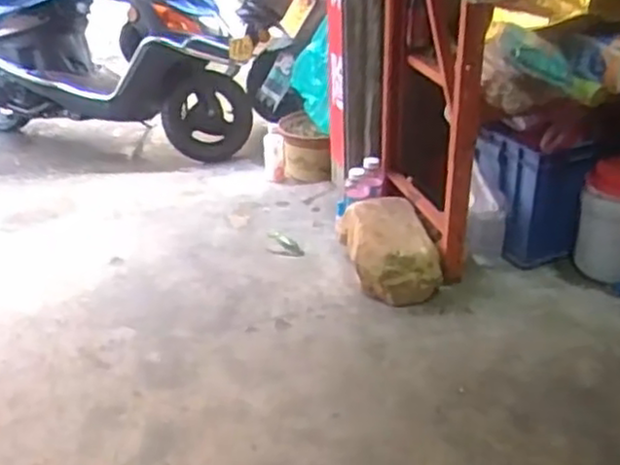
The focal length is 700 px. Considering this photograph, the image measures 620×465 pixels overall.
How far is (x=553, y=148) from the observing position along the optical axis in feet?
6.032

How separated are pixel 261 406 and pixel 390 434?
276 mm

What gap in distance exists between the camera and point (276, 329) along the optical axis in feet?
5.555

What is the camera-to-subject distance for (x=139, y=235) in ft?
7.133

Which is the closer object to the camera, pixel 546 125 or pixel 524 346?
pixel 524 346

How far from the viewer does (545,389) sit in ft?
4.897

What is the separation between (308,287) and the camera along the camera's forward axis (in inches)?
72.55

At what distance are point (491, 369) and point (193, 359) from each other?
0.665 metres

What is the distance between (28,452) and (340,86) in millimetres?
1374

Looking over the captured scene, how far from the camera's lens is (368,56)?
202.3 cm

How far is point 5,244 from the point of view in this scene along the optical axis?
7.193ft

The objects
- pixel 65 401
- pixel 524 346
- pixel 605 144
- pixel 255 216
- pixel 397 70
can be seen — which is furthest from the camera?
pixel 255 216

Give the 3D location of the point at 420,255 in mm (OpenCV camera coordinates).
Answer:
(276, 57, 1751)

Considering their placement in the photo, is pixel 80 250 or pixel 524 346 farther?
pixel 80 250

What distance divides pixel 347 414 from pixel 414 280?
0.446 meters

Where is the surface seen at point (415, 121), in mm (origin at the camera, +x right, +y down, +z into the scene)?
(303, -323, 2031)

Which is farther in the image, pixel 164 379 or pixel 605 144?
pixel 605 144

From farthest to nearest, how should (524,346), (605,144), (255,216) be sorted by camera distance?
(255,216), (605,144), (524,346)

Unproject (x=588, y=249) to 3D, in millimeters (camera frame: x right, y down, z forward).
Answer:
(727, 45, 1863)

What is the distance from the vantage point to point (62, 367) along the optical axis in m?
1.564

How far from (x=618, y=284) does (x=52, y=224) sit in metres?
1.740

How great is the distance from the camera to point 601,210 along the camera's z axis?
1782 mm

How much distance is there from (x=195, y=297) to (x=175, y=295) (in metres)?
0.054
